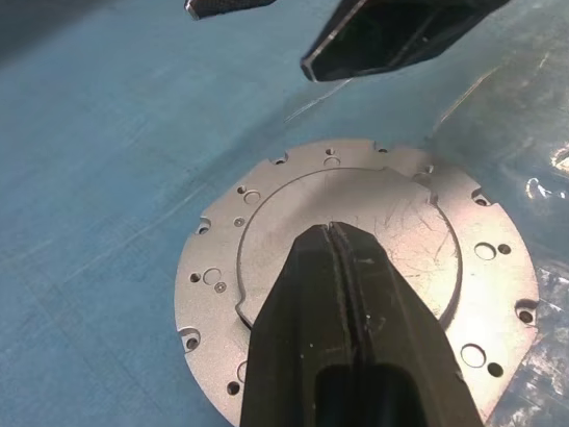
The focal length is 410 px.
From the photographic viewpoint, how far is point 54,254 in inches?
6.84

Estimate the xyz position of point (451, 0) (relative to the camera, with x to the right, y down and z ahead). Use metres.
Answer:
(0.031, -0.040, 0.075)

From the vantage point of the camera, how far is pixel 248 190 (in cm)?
13.9

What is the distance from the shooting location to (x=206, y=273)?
0.403 feet

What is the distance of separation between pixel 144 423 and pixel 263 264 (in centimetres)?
6.3

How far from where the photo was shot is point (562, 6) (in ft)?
0.737

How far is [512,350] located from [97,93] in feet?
0.826

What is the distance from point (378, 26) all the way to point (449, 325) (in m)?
0.073

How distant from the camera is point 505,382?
3.73 inches

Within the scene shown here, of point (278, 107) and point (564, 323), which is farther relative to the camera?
point (278, 107)

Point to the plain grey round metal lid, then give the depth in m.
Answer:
(392, 215), 0.121 m

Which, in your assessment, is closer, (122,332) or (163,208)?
(122,332)

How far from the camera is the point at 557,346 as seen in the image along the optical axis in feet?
0.402

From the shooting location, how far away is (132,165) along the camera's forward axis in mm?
201

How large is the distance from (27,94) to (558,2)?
32.8cm

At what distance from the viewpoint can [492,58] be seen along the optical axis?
0.206 m

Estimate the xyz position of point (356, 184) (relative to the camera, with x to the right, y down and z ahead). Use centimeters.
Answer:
(2.3, -0.9, 13.3)
